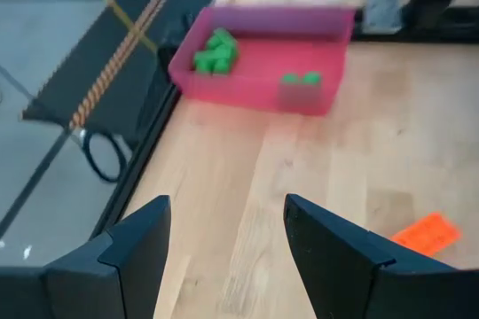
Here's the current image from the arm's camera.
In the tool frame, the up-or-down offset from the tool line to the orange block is 11.2 cm down.
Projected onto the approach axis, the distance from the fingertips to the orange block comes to 15.1 cm.
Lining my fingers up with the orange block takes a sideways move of 22.5 cm right.
